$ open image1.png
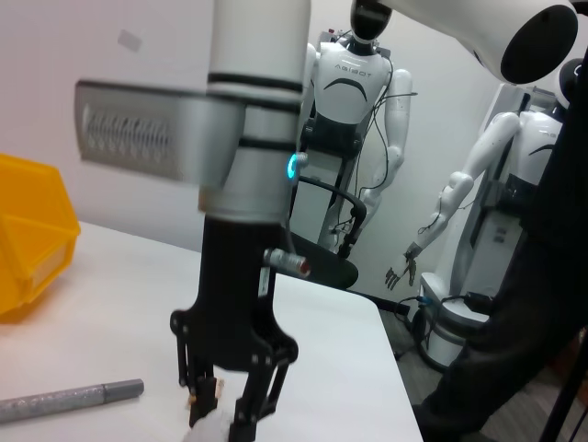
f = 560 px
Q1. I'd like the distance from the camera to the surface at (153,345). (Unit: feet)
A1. 1.7

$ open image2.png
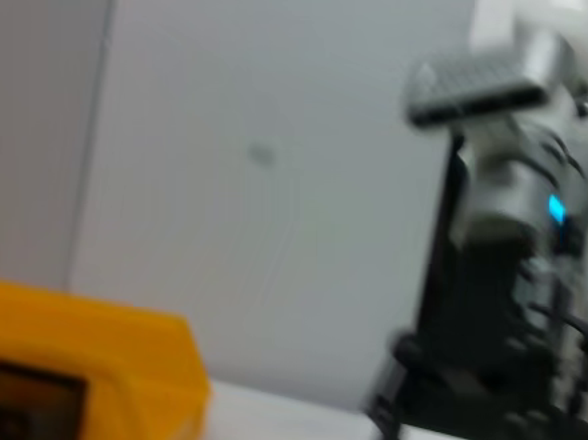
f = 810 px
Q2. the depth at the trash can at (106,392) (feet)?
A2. 1.8

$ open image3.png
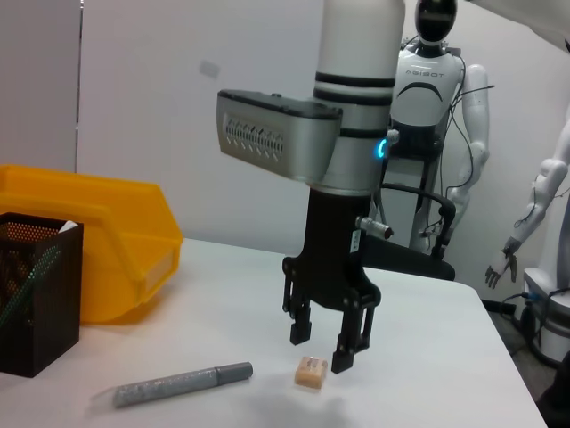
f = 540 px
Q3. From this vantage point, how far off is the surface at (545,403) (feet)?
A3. 4.8

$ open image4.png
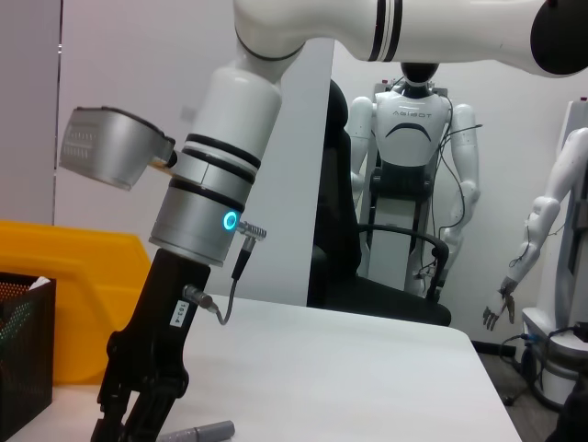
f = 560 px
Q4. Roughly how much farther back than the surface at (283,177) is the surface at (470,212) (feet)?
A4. 4.7

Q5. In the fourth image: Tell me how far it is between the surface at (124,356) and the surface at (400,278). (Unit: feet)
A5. 7.5

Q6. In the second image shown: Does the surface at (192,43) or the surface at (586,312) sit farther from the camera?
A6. surface at (586,312)

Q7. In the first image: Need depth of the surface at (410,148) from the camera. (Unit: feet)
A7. 9.1

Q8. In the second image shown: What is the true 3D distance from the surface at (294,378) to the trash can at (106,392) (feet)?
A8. 1.3

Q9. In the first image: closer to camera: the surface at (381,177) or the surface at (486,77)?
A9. surface at (381,177)

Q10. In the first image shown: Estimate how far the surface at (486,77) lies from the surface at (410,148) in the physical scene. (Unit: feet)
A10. 1.6

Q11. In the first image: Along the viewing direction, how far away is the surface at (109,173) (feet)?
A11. 2.7

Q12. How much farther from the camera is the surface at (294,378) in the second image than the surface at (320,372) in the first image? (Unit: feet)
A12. 1.2

